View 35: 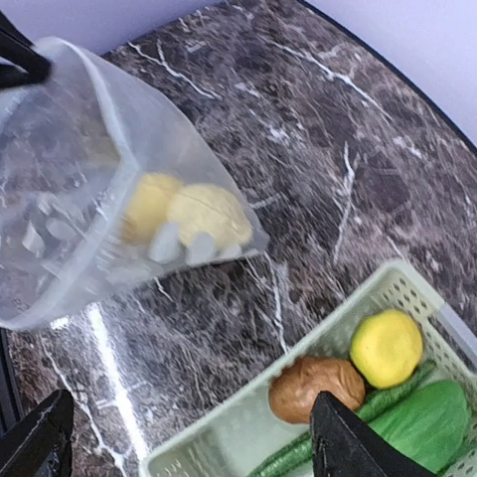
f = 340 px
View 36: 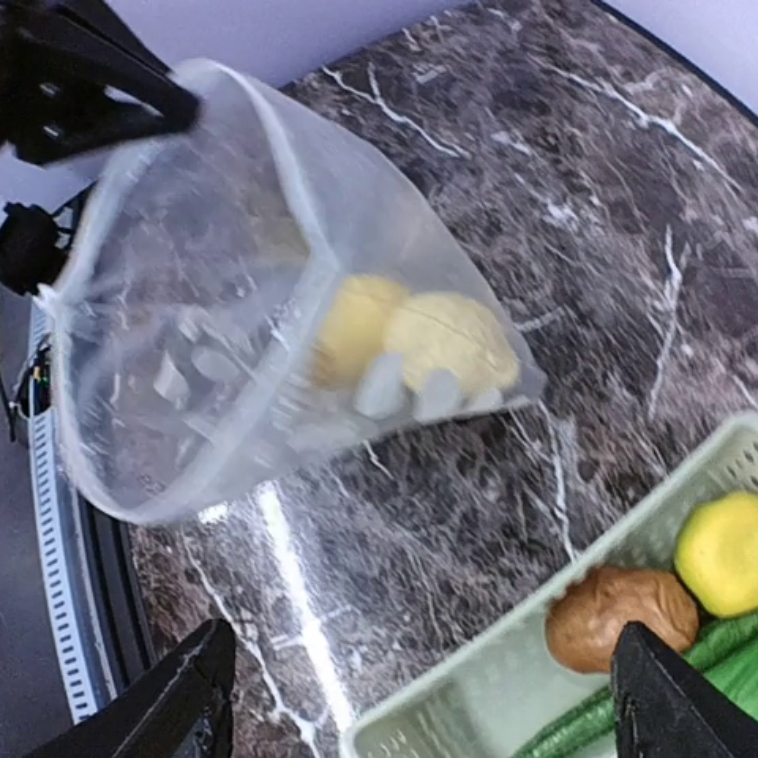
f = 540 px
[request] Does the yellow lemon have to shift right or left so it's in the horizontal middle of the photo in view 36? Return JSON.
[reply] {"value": "left"}
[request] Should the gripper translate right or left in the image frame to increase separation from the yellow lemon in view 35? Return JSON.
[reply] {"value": "left"}
